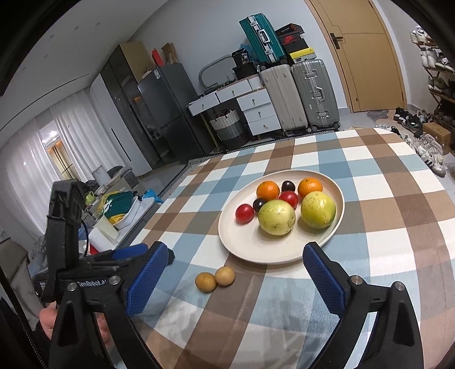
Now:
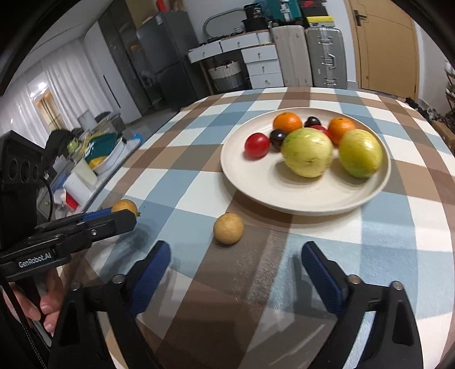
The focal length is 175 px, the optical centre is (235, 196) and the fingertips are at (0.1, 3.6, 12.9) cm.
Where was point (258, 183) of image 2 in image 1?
[245, 243]
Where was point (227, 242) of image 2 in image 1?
[223, 284]
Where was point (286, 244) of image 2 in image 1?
[262, 283]
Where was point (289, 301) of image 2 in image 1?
[266, 320]
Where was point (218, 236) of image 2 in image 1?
[218, 280]
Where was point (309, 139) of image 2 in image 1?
[273, 211]
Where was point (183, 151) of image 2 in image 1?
[192, 217]
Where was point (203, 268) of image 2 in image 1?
[209, 301]
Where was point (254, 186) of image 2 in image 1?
[242, 247]
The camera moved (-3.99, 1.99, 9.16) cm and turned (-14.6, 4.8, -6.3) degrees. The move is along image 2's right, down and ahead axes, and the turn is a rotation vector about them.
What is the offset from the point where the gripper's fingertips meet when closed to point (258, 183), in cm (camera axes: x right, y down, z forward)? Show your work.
Match in image 1: (245, 243)
Lens distortion: small
Corrected for the turn = (245, 243) rotated by (14.6, -4.8, 6.3) degrees = (228, 197)
Parallax in x = 228 − 258 = -30 px
Pixels from centre = 228 − 235 = -7 px
Depth = (focal length × move right − pixels from centre × move ahead) / parallax = (175 × (-3.99) − (-7) × 9.16) / (-30) = (-698.25 − (-64.12)) / (-30) = -634.13 / (-30) = 21.1 cm
Right of the camera = (x − centre x) × depth / focal length = (258 − 235) × 21.1 / 175 = 2.8 cm
Down from the camera = (y − centre y) × depth / focal length = (183 − 196) × 21.1 / 175 = -1.6 cm
From the fingertips = (right, down, depth) − fingertips = (2.8, -1.6, 21.1) − (0.1, 3.6, 12.9) = (2.7, -5.2, 8.2) cm
Would closing now pinch that exact spot? no
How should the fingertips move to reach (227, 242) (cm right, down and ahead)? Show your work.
Match in image 1: (223, 284)
Lens distortion: small
Corrected for the turn = (223, 284) rotated by (14.6, -4.8, 6.3) degrees = (203, 232)
Parallax in x = 203 − 227 = -24 px
Pixels from centre = 203 − 235 = -32 px
Depth = (focal length × move right − pixels from centre × move ahead) / parallax = (175 × (-3.99) − (-32) × 9.16) / (-24) = (-698.25 − (-293.12)) / (-24) = -405.13 / (-24) = 16.9 cm
Right of the camera ≈ -0.8 cm
Down from the camera ≈ 4.6 cm
From the fingertips = (right, down, depth) − fingertips = (-0.8, 4.6, 16.9) − (0.1, 3.6, 12.9) = (-0.9, 1.0, 4.0) cm
Would closing now pinch that exact spot? no
